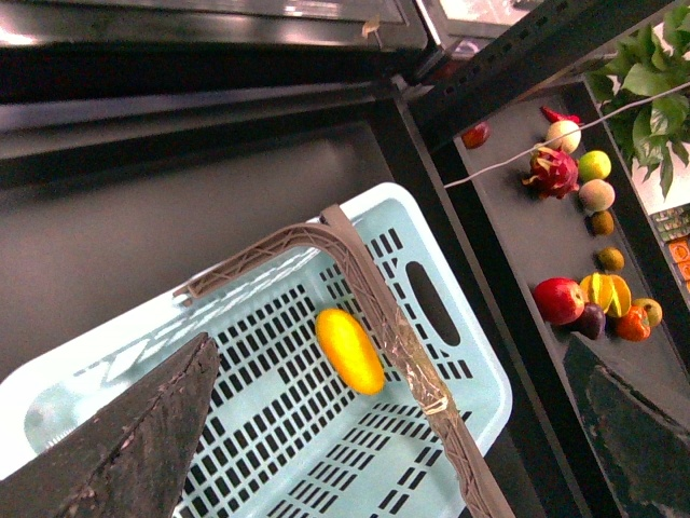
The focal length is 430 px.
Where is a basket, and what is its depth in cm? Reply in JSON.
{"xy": [474, 378], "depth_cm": 49.6}
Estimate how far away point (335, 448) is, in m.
0.534
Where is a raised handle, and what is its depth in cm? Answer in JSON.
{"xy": [377, 302], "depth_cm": 24.4}
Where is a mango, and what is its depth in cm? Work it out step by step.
Location: (350, 351)
Edge pixels: (325, 309), (376, 394)
Size in pixels = √((376 − 325)² + (394 − 309)²) = 99 px
Real size ≈ 12.6 cm
Distance = focal length × real size ÷ size in pixels = 430 × 12.6 ÷ 99 = 54.7 cm
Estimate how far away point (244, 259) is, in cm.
26.2
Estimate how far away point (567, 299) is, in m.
0.860
